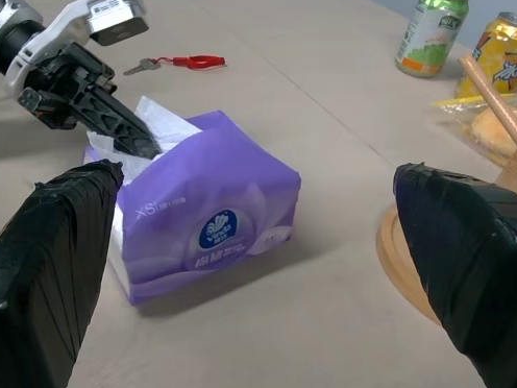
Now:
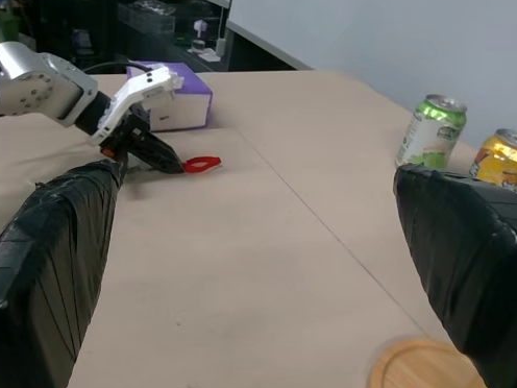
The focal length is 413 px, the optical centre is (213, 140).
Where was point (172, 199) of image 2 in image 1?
[178, 95]
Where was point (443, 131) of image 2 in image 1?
[445, 21]
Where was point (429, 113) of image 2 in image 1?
[432, 2]
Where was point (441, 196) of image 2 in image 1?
on the gripper
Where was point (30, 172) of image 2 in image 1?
hidden
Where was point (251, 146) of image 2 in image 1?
[252, 50]
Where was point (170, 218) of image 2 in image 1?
[178, 111]
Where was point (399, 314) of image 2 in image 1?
hidden
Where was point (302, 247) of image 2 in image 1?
[310, 131]
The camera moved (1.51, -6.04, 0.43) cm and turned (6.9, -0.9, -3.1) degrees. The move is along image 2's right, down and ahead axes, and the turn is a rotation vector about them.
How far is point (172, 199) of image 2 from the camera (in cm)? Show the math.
In image 1: (178, 95)
Lens distortion: small
With the camera's turn undone = (178, 95) rotated by (-6.9, 0.9, 3.1) degrees = (186, 143)
Parallax in y = 143 - 199 = -56 px
Pixels from centre = 143 - 140 = 3 px
Depth = (focal length * move down - pixels from centre * move ahead) / parallax = (413 * (-6.04) - 3 * 0.43) / (-56) = (-2494.52 - 1.29) / (-56) = -2495.81 / (-56) = 44.6 cm
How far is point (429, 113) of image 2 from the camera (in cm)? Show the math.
In image 1: (432, 2)
Lens distortion: small
With the camera's turn undone = (432, 2) rotated by (-6.9, 0.9, 3.1) degrees = (439, 66)
Parallax in y = 66 - 113 = -47 px
Pixels from centre = 66 - 140 = -74 px
Depth = (focal length * move down - pixels from centre * move ahead) / parallax = (413 * (-6.04) - (-74) * 0.43) / (-47) = (-2494.52 - (-31.82)) / (-47) = -2462.7 / (-47) = 52.4 cm
